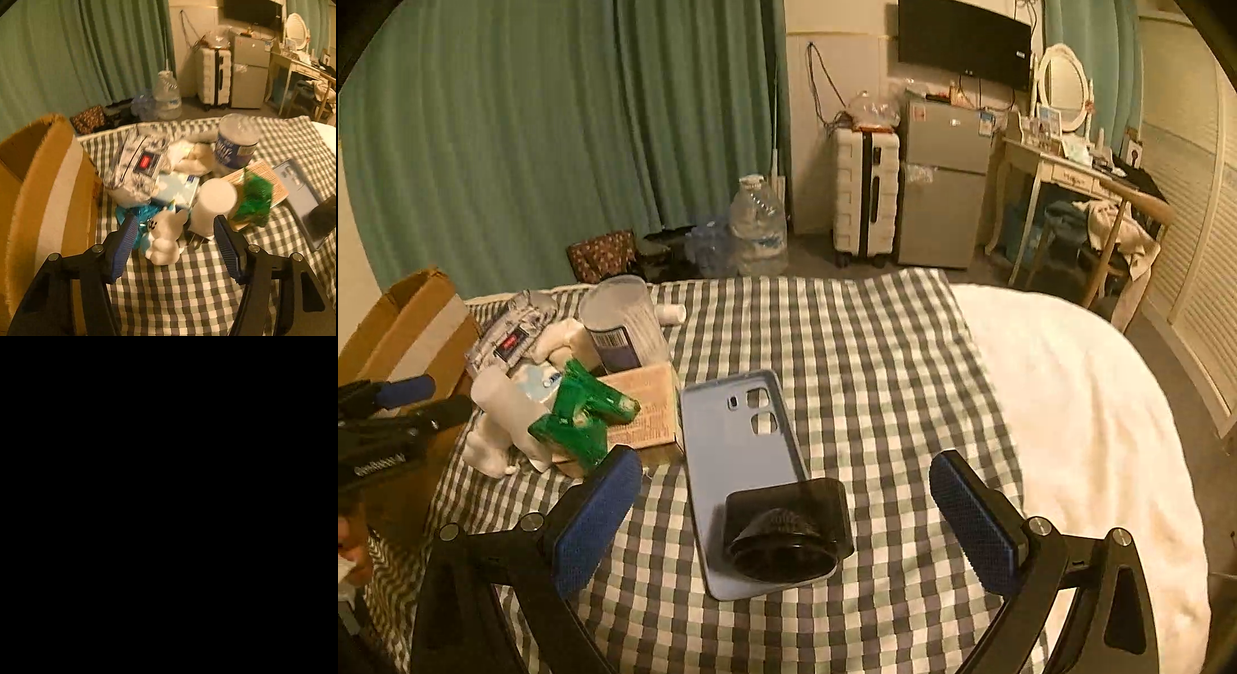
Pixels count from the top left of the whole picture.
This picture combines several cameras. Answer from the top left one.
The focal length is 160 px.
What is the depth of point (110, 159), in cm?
28.5
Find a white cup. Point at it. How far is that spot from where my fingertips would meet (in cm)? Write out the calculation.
Where the fingertips would meet: pixel (173, 218), depth ≈ 13.1 cm
White cup: pixel (213, 203), depth ≈ 12.2 cm
Forward = object depth - fingertip depth = 12.2 - 13.1 = -0.9 cm
Right of the fingertips ≈ 3.1 cm
Down from the fingertips ≈ -1.4 cm
Straight-line distance = √(forward² + right² + down²) = √((-0.9)² + 3.1² + (-1.4)²) = 3.5 cm
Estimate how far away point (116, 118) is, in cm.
145.4
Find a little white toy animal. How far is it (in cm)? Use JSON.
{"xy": [164, 239], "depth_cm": 15.7}
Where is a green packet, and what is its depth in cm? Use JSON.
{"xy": [254, 203], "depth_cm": 15.1}
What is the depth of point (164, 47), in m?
1.302
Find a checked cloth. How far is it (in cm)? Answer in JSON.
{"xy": [193, 289], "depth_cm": 15.5}
